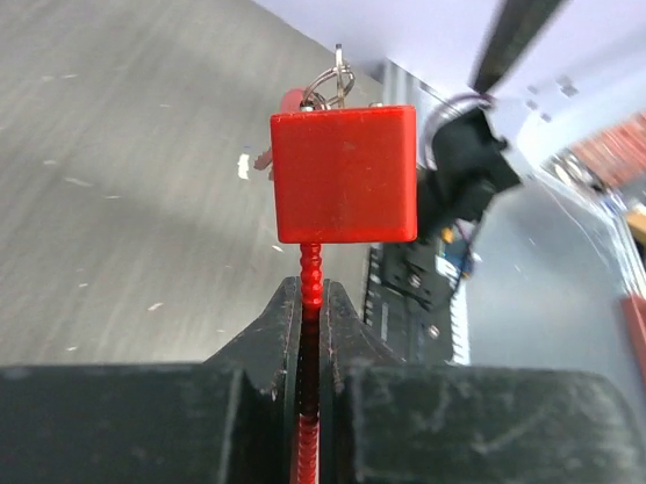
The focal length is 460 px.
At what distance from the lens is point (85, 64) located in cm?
40.0

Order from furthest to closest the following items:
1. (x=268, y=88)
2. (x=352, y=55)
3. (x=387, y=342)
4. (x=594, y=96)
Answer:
(x=352, y=55) > (x=268, y=88) > (x=387, y=342) > (x=594, y=96)

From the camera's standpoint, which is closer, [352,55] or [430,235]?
[430,235]

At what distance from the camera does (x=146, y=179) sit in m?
0.377

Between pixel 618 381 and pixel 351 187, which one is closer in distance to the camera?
pixel 351 187

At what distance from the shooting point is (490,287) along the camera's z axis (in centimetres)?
55.8

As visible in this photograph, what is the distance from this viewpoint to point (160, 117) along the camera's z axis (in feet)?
1.367

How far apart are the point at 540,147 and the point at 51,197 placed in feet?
1.307

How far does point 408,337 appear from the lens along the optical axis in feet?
1.464

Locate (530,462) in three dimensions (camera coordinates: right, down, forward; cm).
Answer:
(1.4, 1.5, 3.1)

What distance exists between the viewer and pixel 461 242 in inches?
22.36

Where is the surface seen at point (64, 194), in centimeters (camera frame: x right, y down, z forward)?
(-19.2, -3.5, 33.3)

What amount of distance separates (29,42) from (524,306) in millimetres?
597

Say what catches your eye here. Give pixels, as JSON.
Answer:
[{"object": "red beaded cable", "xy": [311, 267]}, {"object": "metal ring", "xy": [332, 81]}]

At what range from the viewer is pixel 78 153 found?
354 mm

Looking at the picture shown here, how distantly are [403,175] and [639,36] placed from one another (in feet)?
1.221

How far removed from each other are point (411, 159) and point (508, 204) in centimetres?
63.6

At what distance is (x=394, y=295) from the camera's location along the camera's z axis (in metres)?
0.464
